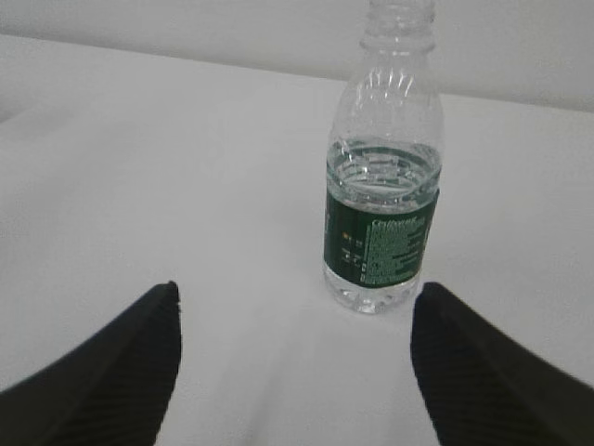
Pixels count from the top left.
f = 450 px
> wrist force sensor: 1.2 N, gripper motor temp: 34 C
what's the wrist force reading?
The wrist force sensor reads 1.2 N.
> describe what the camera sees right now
A clear plastic bottle with a dark green label stands on a plain white surface, with two black gripper fingers at the bottom of the view.
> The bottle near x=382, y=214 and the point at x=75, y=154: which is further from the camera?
The point at x=75, y=154, by depth.
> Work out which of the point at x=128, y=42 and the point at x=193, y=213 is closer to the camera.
The point at x=193, y=213, it seems.
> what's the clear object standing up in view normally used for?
It's normally used for holding a drink, such as water.
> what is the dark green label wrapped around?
The dark green label is wrapped around a clear plastic bottle.
